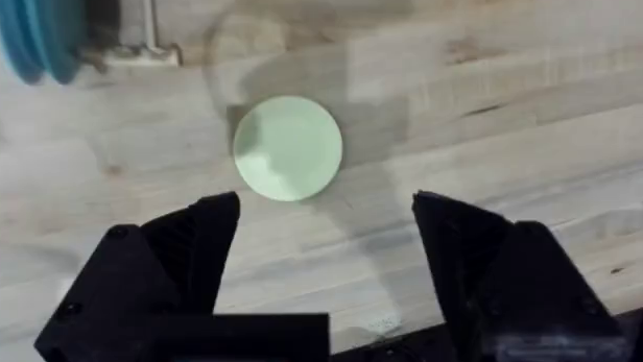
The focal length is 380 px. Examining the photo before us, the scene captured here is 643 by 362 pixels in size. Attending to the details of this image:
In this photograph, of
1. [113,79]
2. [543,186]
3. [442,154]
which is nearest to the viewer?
[113,79]

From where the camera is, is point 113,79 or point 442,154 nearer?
point 113,79

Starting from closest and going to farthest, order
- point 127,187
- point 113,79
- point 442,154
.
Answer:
point 113,79
point 127,187
point 442,154

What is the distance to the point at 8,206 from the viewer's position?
380mm

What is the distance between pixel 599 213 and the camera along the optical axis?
1.660ft

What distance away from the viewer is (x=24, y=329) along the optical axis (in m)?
0.417

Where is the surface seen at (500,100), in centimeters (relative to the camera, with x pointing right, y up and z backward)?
(20.6, 9.3, -43.8)

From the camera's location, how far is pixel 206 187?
40.9 cm

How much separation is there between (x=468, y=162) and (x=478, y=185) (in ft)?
0.111

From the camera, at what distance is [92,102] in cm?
36.8

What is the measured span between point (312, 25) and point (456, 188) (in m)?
0.251

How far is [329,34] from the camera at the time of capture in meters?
0.388

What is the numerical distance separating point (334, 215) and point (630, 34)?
0.407m

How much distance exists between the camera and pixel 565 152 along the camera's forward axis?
472 mm

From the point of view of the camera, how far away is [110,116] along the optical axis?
1.227 ft

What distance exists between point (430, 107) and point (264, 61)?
0.189 meters

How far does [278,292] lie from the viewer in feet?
1.502

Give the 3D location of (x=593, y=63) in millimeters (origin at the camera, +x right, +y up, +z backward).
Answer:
(320, 139, -445)

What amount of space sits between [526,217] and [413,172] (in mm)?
171

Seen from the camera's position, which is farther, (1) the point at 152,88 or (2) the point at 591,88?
(2) the point at 591,88

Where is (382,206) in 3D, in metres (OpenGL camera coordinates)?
(0.072, -0.029, -0.450)

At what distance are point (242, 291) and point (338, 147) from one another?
0.665 feet

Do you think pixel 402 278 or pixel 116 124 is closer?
pixel 116 124
